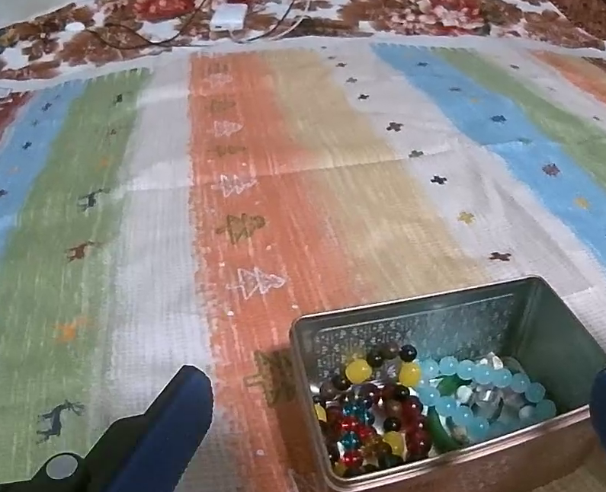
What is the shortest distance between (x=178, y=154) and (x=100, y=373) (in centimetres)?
28.0

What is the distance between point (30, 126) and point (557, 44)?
3.596ft

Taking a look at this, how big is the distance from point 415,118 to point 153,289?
380mm

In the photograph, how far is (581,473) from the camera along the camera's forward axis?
200mm

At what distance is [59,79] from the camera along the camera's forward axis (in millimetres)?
719

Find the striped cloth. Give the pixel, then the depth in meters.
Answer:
(315, 197), 0.423 meters

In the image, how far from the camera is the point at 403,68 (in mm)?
705

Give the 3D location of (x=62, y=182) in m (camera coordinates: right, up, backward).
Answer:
(-0.264, 0.066, -0.459)

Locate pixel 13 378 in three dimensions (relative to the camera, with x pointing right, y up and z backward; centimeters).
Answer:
(-20.2, -8.7, -26.7)

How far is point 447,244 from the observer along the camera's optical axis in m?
0.372

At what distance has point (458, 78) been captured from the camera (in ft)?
2.226

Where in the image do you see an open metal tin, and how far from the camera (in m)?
[453, 483], 0.167 m

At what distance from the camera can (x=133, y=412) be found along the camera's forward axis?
24.9 centimetres

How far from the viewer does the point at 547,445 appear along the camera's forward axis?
17.0 cm

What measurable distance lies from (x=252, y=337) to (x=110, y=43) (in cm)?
78.9

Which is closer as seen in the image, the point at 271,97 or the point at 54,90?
the point at 271,97

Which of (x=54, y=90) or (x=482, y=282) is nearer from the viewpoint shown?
(x=482, y=282)

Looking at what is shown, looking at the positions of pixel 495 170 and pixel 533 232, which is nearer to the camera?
pixel 533 232

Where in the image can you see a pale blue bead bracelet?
(487, 388)

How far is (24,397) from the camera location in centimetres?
25.4
